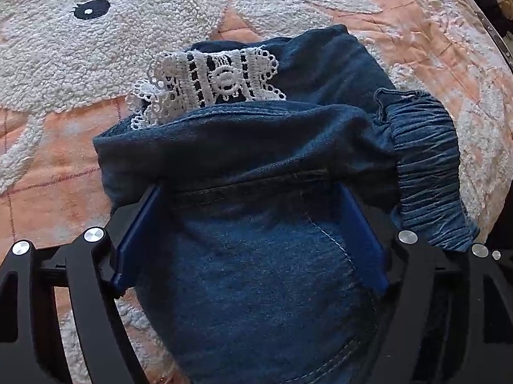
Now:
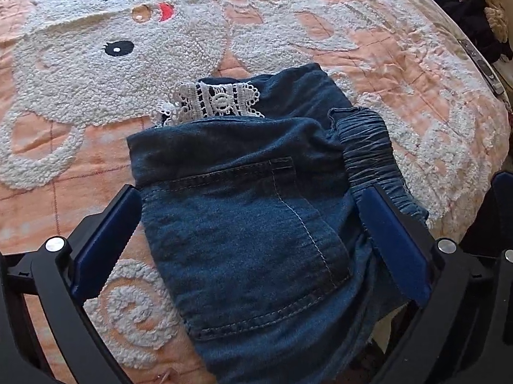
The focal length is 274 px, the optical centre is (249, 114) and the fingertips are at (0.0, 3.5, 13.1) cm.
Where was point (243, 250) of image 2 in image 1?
[269, 299]
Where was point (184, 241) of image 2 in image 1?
[186, 286]
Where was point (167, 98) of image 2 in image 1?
[148, 75]
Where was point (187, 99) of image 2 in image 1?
[175, 78]
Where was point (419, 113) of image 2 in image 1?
[451, 90]
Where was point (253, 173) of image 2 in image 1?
[272, 187]
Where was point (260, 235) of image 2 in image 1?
[292, 279]
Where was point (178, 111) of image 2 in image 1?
[161, 98]
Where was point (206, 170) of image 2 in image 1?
[208, 184]
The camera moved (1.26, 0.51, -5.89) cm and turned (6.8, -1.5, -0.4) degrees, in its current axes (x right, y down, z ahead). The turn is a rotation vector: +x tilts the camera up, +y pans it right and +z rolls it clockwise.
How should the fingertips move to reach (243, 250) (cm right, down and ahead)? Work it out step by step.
Match in image 1: (269, 299)
Lens distortion: too large to triangulate
Depth ≈ 13.5 cm
Right of the camera ≈ -0.3 cm
Down from the camera ≈ 7.3 cm
From the fingertips = (right, down, depth) - fingertips = (-0.3, 7.3, 13.5) - (0.0, 3.5, 13.1) = (-0.3, 3.8, 0.4) cm
If I closed now, would that point be between the fingertips? no
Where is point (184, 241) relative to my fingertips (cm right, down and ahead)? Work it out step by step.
Match in image 1: (186, 286)
Lens distortion: too large to triangulate
Depth ≈ 13.8 cm
Right of the camera ≈ -3.6 cm
Down from the camera ≈ 7.1 cm
From the fingertips = (right, down, depth) - fingertips = (-3.6, 7.1, 13.8) - (0.0, 3.5, 13.1) = (-3.6, 3.6, 0.7) cm
If I closed now, would that point be between the fingertips? no
